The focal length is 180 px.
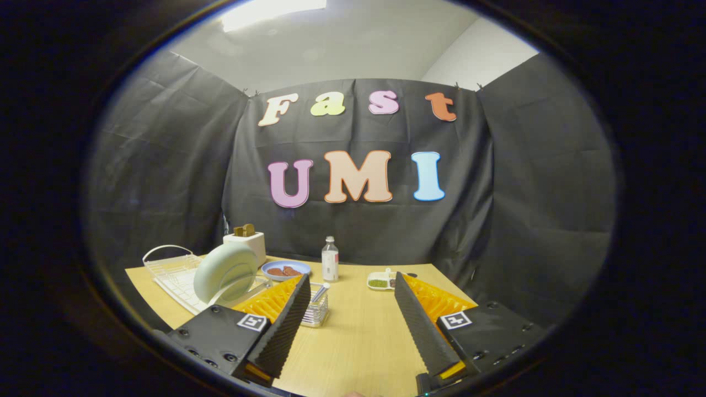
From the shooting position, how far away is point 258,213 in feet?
3.30

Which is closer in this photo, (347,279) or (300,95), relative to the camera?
(347,279)

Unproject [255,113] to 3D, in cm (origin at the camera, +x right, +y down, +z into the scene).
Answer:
(-76.2, -78.6, 101.1)

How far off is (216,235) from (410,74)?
2237 millimetres

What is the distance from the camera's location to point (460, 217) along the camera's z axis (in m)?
0.85

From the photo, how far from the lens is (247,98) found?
3.329ft

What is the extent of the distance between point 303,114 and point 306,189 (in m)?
0.59

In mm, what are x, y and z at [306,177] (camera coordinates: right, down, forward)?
(-295, -185, 989)

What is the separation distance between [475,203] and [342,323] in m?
0.90

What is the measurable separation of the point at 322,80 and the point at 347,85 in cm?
35.0

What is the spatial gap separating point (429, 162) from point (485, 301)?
960 mm

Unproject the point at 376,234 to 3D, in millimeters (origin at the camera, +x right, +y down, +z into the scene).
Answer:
(98, 171, 933)

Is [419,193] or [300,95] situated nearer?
[419,193]

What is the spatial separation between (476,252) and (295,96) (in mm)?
1649

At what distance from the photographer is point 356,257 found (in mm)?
952

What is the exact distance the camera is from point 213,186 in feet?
2.93

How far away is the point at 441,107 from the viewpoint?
92.5 centimetres

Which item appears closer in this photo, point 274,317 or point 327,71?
point 274,317

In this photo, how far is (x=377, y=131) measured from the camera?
96.0cm

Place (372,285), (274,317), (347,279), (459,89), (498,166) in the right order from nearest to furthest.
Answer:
(274,317) < (372,285) < (347,279) < (498,166) < (459,89)

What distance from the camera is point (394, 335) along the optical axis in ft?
0.96

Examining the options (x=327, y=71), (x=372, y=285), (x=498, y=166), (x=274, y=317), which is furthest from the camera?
(x=327, y=71)

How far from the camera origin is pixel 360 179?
95.3 cm
